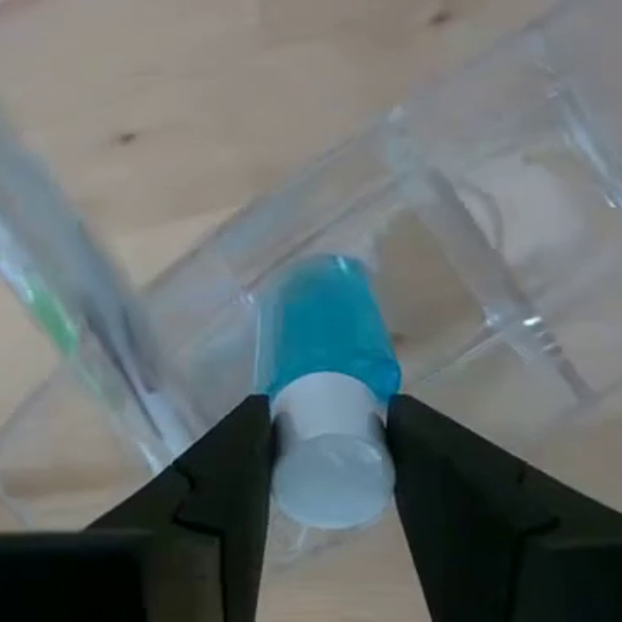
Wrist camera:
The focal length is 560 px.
**Camera-to-blue tube at (327, 353) range, in centimeters? Round it. Leave out the unit.**
11

**aligned with the blue tube at (327, 353) within 2 cm? Answer yes or no.**
Yes.

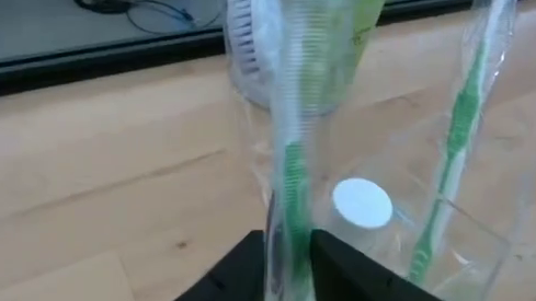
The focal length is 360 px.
**Camera-to-handle at (285, 247) range, in centimeters? Round it. Leave out the unit.**
10

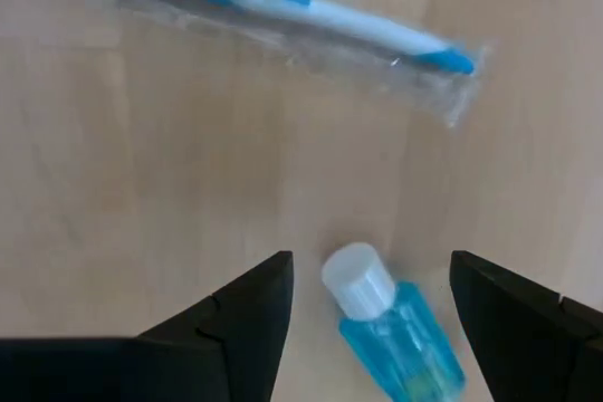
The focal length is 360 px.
**Camera-to-blue white-capped tube at (385, 324) range, in centimeters? Round it. Leave out the unit.**
14

